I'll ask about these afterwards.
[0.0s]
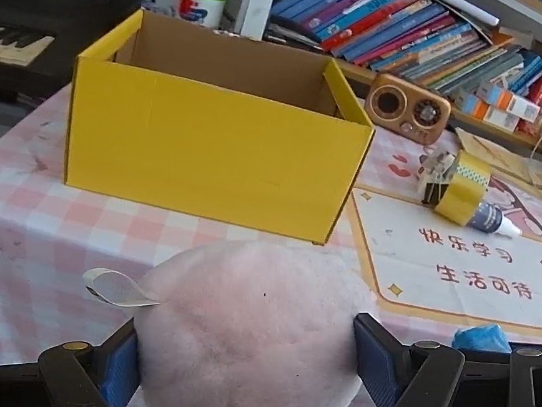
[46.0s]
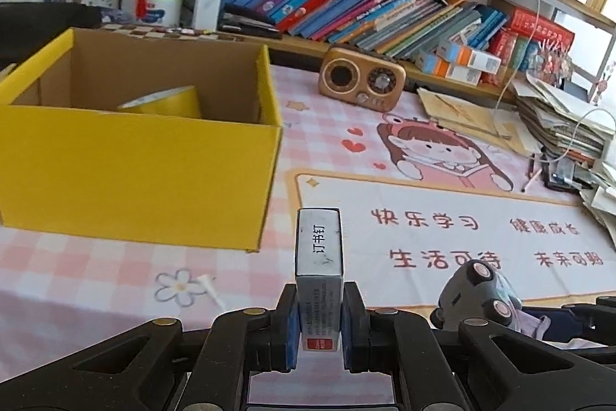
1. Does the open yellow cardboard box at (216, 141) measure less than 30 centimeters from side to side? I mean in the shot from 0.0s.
Yes
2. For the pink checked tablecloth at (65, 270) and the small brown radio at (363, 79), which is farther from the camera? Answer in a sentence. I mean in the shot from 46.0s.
Comparing the small brown radio at (363, 79) and the pink checked tablecloth at (65, 270), the more distant object is the small brown radio.
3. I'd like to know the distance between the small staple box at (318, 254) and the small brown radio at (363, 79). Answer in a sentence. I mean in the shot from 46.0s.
The distance of the small staple box at (318, 254) from the small brown radio at (363, 79) is about 57.7 centimeters.
